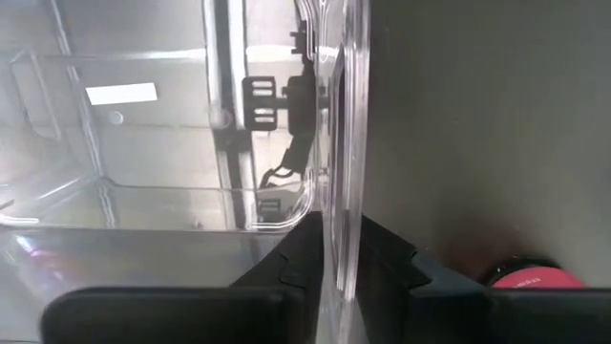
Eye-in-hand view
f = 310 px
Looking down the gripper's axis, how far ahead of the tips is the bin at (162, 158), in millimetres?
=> 82
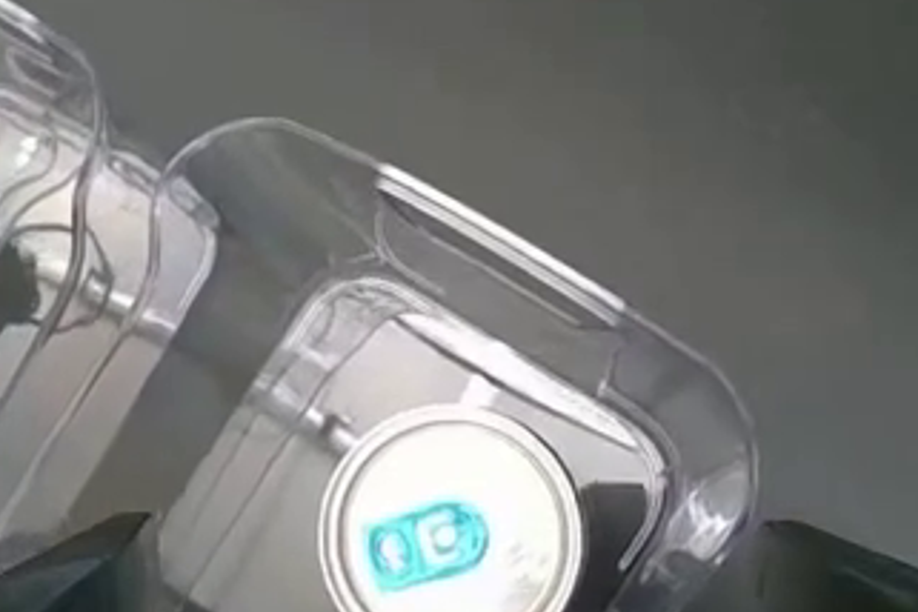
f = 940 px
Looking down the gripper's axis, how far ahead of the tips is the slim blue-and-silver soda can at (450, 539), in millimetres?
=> 64
